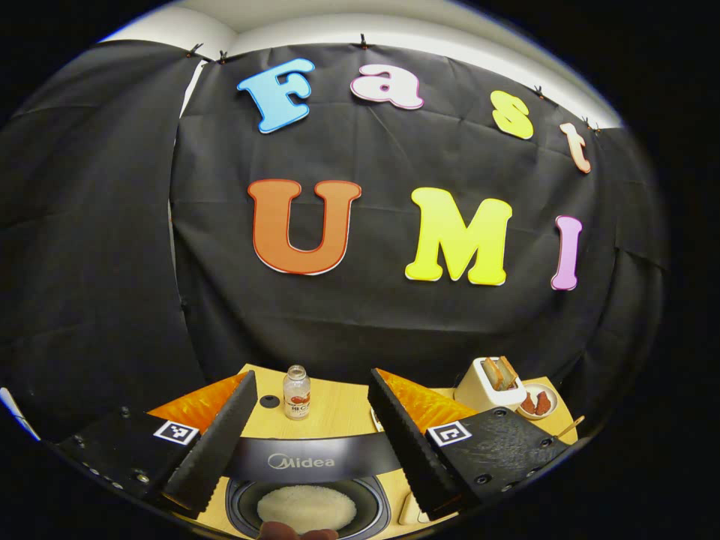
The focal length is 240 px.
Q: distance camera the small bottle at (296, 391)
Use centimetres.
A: 40.2
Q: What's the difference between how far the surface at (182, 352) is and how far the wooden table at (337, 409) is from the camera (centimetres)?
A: 11.7
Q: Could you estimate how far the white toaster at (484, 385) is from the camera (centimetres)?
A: 41.9
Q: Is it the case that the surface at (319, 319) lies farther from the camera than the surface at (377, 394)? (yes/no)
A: yes
